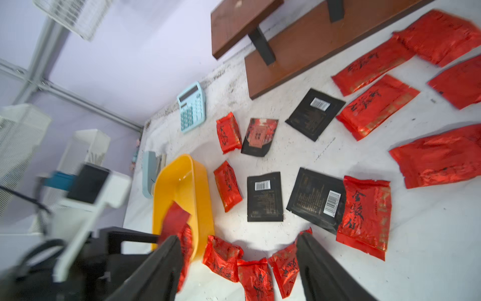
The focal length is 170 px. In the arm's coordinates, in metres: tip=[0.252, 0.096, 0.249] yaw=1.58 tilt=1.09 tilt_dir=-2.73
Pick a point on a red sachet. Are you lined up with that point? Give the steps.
Red sachet: pixel (363, 230)
Going straight down, the gripper lands at: (329, 243)
Offset right in the image ≈ 0.050 m
Offset up in the image ≈ 0.015 m
Image right, in the arm's axes = (cos(yaw), sin(yaw)) = (cos(1.58), sin(1.58)) = (-0.009, 1.000)
Image up, in the arm's axes = (-sin(yaw), cos(yaw)) = (-1.000, -0.009)
Move = offset right * image right + offset up * image up = 0.050 * (-0.009, 1.000) + 0.015 * (-1.000, -0.009) = (-0.015, 0.050) m
Goal = tip + move = (0.252, 0.096) + (-0.015, 0.050) = (0.237, 0.146) m
Length of the move = sqrt((-0.015)^2 + 0.050^2) = 0.052 m
Lined up (within 0.02 m)? 0.052 >= 0.02, so no
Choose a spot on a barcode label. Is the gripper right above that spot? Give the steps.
Barcode label: pixel (334, 197)
Going straight down, the gripper lands at: (329, 243)
Offset right in the image ≈ 0.024 m
Offset up in the image ≈ 0.062 m
Image right, in the arm's axes = (cos(yaw), sin(yaw)) = (cos(1.58), sin(1.58)) = (-0.009, 1.000)
Image up, in the arm's axes = (-sin(yaw), cos(yaw)) = (-1.000, -0.009)
Move = offset right * image right + offset up * image up = 0.024 * (-0.009, 1.000) + 0.062 * (-1.000, -0.009) = (-0.062, 0.023) m
Goal = tip + move = (0.252, 0.096) + (-0.062, 0.023) = (0.190, 0.119) m
Length of the move = sqrt((-0.062)^2 + 0.023^2) = 0.066 m
Lined up (within 0.02 m)? 0.066 >= 0.02, so no
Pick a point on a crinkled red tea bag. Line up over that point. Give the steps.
Crinkled red tea bag: pixel (435, 155)
Going straight down, the gripper lands at: (329, 243)
Offset right in the image ≈ 0.146 m
Offset up in the image ≈ 0.092 m
Image right, in the arm's axes = (cos(yaw), sin(yaw)) = (cos(1.58), sin(1.58)) = (-0.009, 1.000)
Image up, in the arm's axes = (-sin(yaw), cos(yaw)) = (-1.000, -0.009)
Move = offset right * image right + offset up * image up = 0.146 * (-0.009, 1.000) + 0.092 * (-1.000, -0.009) = (-0.093, 0.145) m
Goal = tip + move = (0.252, 0.096) + (-0.093, 0.145) = (0.159, 0.241) m
Length of the move = sqrt((-0.093)^2 + 0.145^2) = 0.172 m
Lined up to begin with (within 0.02 m)? 0.172 >= 0.02, so no
